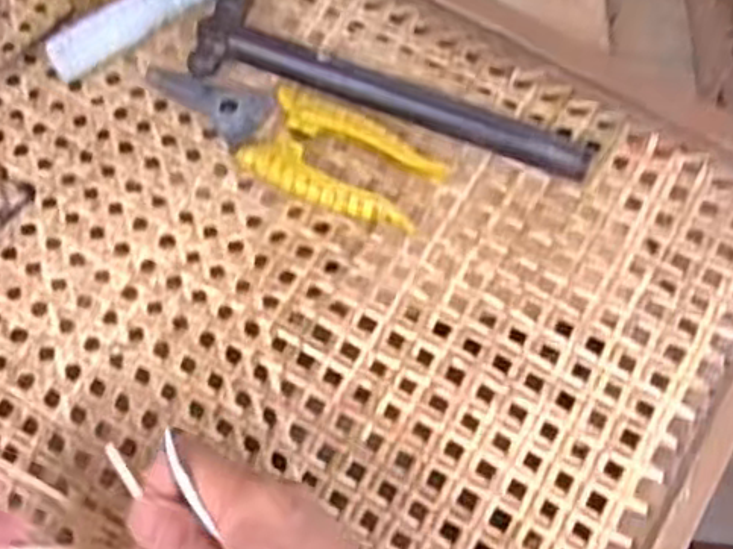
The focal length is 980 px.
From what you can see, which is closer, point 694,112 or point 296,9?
point 296,9

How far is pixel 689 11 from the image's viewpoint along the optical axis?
1.190 meters

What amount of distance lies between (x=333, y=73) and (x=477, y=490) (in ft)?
0.744

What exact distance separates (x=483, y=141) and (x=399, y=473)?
17.4cm

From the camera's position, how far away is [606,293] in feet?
1.625

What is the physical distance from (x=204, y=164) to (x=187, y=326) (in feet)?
0.299

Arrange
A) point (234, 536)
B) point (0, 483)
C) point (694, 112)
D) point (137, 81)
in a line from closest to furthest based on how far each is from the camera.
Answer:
1. point (234, 536)
2. point (0, 483)
3. point (137, 81)
4. point (694, 112)

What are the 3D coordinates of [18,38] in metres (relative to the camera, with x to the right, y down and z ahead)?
(-0.198, -0.135, 0.542)

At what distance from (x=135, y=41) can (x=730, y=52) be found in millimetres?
844

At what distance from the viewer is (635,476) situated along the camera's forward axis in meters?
0.462

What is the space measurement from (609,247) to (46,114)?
1.015 ft

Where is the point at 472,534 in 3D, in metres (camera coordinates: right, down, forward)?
(0.048, 0.118, 0.451)

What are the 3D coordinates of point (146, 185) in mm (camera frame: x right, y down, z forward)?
(-117, -47, 512)

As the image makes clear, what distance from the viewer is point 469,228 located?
0.506 metres

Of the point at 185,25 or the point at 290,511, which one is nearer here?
the point at 290,511

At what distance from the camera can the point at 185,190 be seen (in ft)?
1.676

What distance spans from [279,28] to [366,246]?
14.4cm

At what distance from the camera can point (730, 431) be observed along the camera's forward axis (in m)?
0.467

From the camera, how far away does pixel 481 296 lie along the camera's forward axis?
0.493 metres

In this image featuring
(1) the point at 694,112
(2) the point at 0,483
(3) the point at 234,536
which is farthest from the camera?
(1) the point at 694,112

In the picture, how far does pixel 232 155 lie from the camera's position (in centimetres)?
51.5

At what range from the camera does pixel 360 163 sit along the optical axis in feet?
1.706
